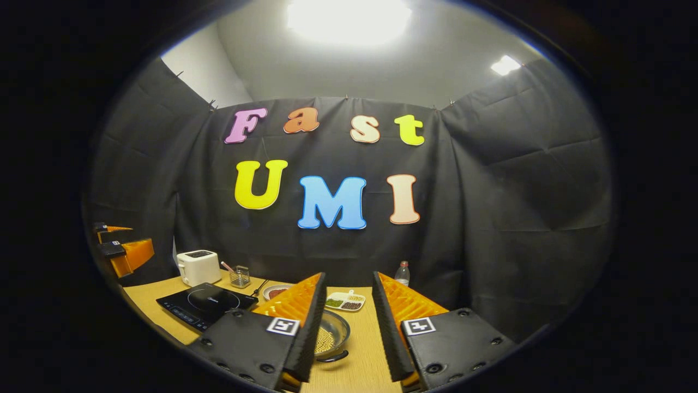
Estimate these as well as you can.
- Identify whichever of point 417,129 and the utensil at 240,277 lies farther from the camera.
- point 417,129
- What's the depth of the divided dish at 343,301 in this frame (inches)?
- About 24.6in from the camera.
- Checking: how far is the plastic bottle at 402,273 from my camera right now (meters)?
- Roughly 0.613m from the viewpoint.
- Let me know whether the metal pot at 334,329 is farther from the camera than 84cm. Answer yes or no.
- no
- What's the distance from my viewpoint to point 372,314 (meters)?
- 0.531m.
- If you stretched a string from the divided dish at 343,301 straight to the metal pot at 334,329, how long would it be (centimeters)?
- I get 20.7cm.
